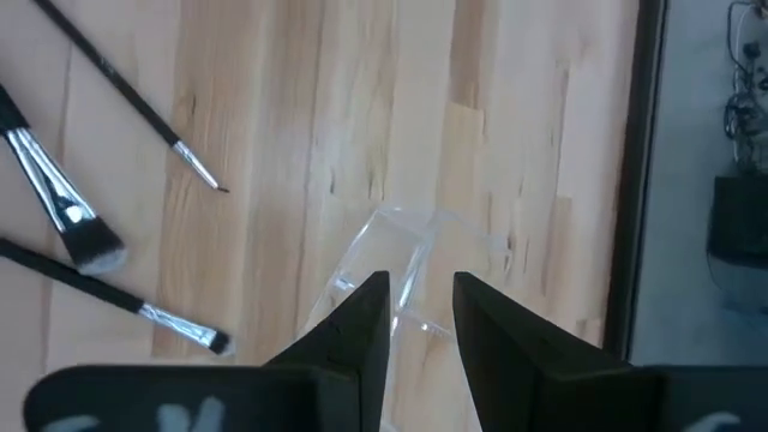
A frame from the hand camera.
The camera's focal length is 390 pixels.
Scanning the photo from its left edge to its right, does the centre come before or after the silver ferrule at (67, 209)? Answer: after
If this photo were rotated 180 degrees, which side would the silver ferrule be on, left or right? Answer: right
